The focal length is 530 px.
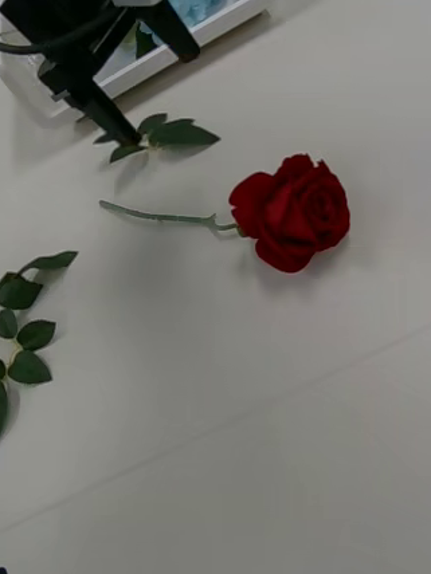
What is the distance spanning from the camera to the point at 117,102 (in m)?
0.738

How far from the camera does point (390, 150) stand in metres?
0.479

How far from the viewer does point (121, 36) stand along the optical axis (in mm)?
389

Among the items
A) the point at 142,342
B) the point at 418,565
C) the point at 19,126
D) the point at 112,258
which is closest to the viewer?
the point at 418,565

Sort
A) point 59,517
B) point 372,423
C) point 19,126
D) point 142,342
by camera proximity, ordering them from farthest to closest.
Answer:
point 19,126, point 142,342, point 59,517, point 372,423

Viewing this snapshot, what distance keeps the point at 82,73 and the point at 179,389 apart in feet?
0.810

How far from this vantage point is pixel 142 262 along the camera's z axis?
0.535 metres

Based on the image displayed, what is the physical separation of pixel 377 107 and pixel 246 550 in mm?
415

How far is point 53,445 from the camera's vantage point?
45.2 cm

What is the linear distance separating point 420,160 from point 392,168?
0.024 metres

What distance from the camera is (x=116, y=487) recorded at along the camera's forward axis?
0.402m

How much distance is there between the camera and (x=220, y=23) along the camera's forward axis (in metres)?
0.672

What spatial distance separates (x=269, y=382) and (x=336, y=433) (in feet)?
0.220

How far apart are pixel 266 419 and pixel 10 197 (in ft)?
1.668

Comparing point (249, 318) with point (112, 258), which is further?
point (112, 258)

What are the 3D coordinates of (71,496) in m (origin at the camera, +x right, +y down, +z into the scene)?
(-0.115, 0.168, 0.415)

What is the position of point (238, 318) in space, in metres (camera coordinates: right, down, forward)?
(0.019, 0.027, 0.444)

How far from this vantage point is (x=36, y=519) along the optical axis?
41.7 cm

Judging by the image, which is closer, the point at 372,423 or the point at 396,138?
the point at 372,423

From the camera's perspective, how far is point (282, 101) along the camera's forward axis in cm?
58.7

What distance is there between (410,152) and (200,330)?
24.2cm

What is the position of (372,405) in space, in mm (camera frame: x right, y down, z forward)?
(108, 81, 353)
